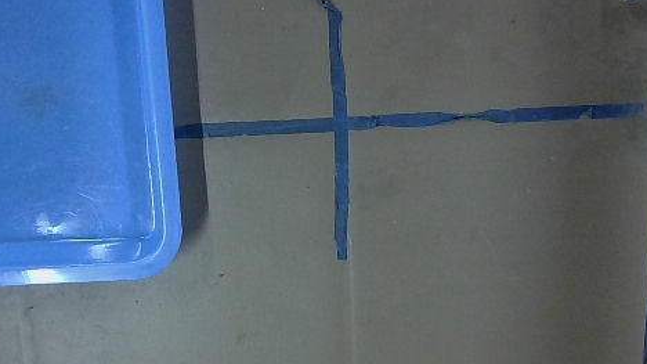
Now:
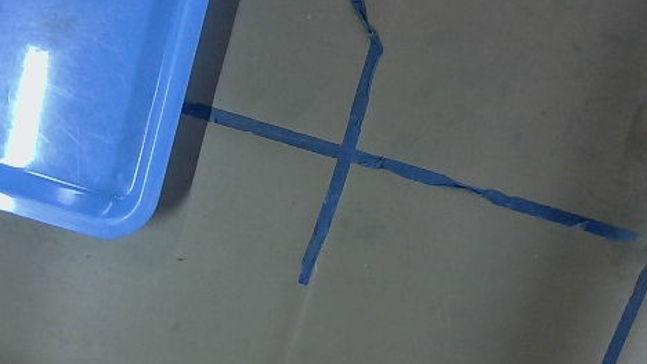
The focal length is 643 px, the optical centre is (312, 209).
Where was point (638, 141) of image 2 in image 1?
[613, 16]
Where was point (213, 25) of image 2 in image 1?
[177, 47]
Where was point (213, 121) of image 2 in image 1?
[207, 136]
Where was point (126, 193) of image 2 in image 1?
[150, 230]
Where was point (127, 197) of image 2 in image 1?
[153, 233]
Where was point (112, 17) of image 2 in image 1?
[83, 72]
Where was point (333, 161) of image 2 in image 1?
[331, 135]
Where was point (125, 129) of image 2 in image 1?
[130, 172]
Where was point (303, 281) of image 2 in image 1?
[342, 257]
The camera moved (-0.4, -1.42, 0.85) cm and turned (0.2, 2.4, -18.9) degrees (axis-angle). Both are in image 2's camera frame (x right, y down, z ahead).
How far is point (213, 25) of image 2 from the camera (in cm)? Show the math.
Match in image 1: (177, 47)
Lens distortion: small
With the camera's turn undone = (177, 47) rotated by (-0.2, -2.4, 18.9) degrees = (209, 8)
Parallax in y = 8 - 25 = -17 px
Pixels from centre = 8 - 209 = -201 px
Depth = (focal length · move down - pixels from centre · move ahead) / parallax = (643 · (-1.42) - (-201) · 0.85) / (-17) = (-913.06 - (-170.85)) / (-17) = -742.21 / (-17) = 43.7 cm
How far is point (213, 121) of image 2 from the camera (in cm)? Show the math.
Match in image 1: (207, 136)
Lens distortion: small
With the camera's turn undone = (207, 136) rotated by (-0.2, -2.4, 18.9) degrees = (209, 103)
Parallax in y = 103 - 121 = -18 px
Pixels from centre = 103 - 209 = -106 px
Depth = (focal length · move down - pixels from centre · move ahead) / parallax = (643 · (-1.42) - (-106) · 0.85) / (-18) = (-913.06 - (-90.1)) / (-18) = -822.96 / (-18) = 45.7 cm
